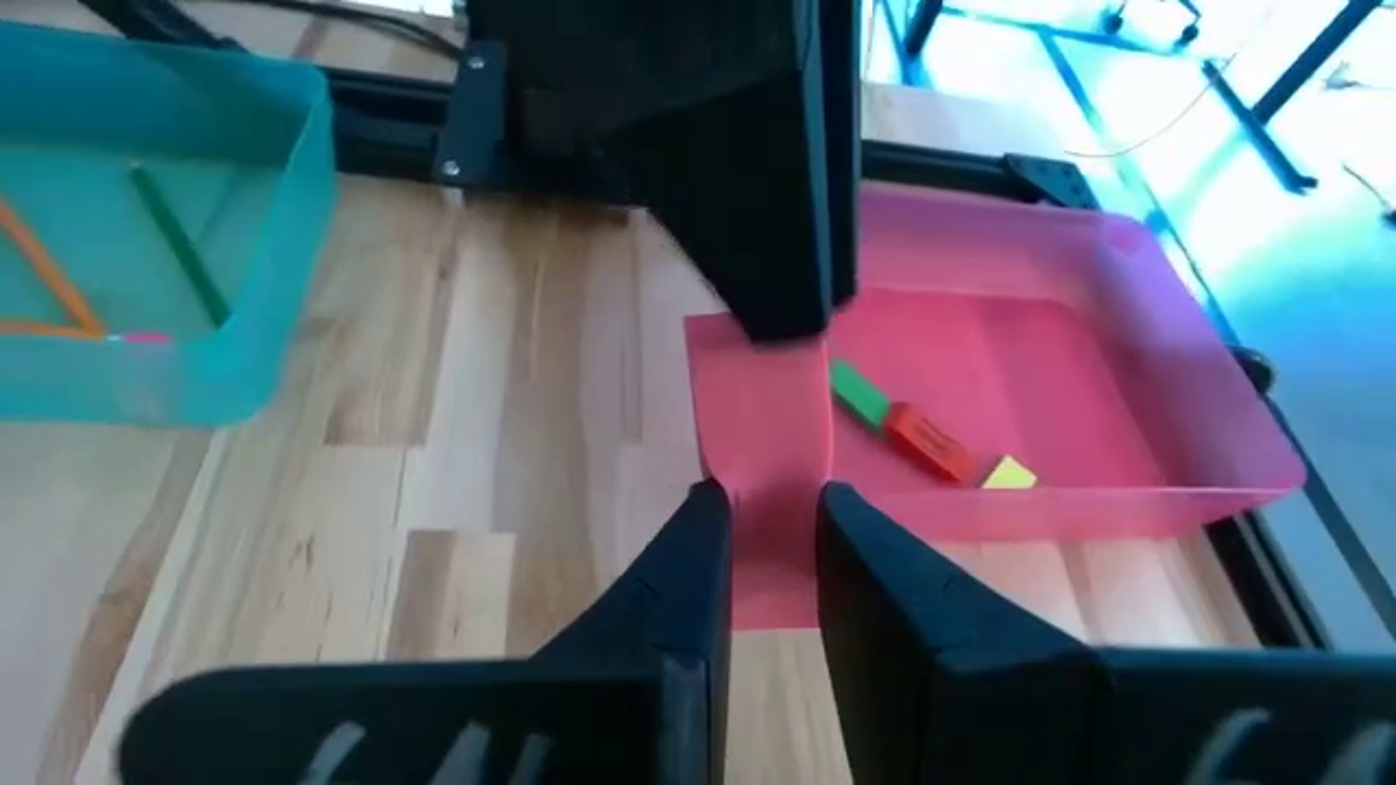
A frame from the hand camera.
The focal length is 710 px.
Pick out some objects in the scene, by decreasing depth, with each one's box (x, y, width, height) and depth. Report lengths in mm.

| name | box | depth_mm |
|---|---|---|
| pink plastic bin | [687, 185, 615, 404] | 455 |
| green block | [829, 360, 61, 70] | 390 |
| teal plastic bin | [0, 24, 336, 401] | 383 |
| yellow block | [982, 456, 54, 32] | 376 |
| red block | [883, 401, 94, 83] | 375 |
| green pencil | [131, 164, 98, 163] | 352 |
| orange pencil | [0, 198, 107, 138] | 317 |

